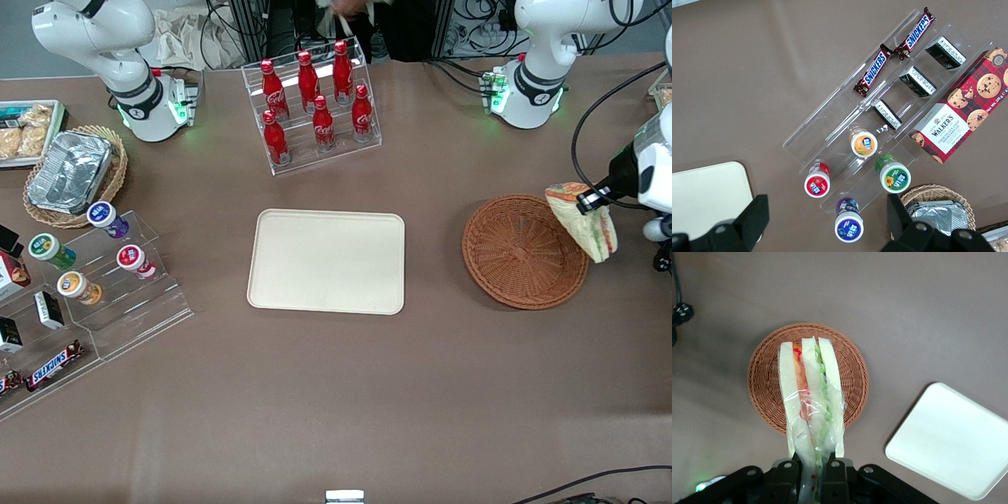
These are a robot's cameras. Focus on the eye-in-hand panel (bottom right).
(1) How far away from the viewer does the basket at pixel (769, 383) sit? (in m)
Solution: 0.533 meters
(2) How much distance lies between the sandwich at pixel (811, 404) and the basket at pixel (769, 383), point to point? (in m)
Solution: 0.436 meters
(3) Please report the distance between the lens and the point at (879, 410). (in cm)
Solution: 57.3 centimeters
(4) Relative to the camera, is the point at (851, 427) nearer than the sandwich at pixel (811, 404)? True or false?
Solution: false
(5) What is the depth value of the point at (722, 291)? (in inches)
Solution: 19.1 inches
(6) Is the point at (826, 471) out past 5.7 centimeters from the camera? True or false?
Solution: true
